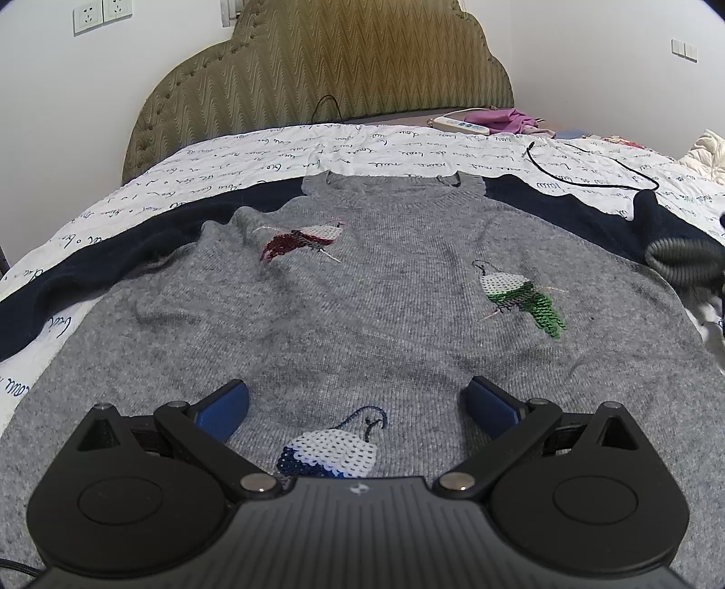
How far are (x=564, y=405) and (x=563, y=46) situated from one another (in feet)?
7.438

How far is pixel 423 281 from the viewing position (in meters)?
0.201

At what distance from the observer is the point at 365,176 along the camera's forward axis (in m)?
0.373

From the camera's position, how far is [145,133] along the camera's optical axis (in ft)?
2.257

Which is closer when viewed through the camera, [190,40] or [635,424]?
[635,424]

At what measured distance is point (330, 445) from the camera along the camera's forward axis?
11.6 centimetres

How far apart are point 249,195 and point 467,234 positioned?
0.725 feet

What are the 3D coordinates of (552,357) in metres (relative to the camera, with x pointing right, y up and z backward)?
(0.094, -0.028, -0.144)

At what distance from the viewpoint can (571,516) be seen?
42 mm

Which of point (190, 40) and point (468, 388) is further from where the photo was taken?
point (190, 40)

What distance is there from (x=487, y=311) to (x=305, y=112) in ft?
3.419

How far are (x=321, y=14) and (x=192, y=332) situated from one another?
3.796 ft

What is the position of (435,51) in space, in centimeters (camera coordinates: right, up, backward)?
(34.4, 111.4, -119.4)

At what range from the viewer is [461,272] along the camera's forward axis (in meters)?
0.207

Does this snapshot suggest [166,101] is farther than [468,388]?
Yes

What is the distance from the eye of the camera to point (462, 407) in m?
0.126

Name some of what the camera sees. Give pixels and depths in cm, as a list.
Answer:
- padded headboard (326, 63): 93.0 cm
- bed sheet (317, 145): 54.7 cm
- grey sweater (385, 308): 18.0 cm

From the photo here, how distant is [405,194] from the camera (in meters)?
0.323
